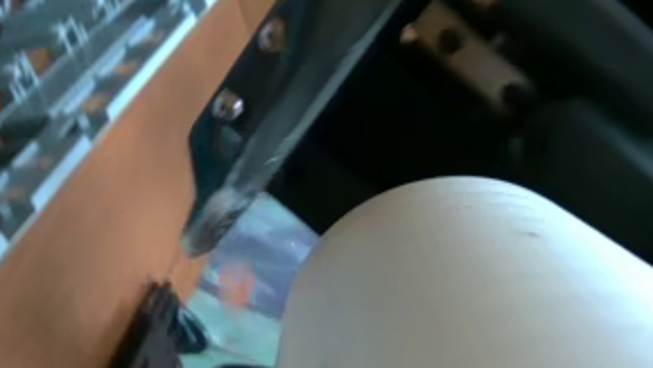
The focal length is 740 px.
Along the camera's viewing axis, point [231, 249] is 115.7 centimetres out.
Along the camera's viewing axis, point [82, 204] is 57.8 centimetres out.
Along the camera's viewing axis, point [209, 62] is 81.6 centimetres out.
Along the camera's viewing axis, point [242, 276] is 118.6 centimetres out.
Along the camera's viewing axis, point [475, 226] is 10.9 centimetres out.
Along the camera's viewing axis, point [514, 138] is 17.4 centimetres out.
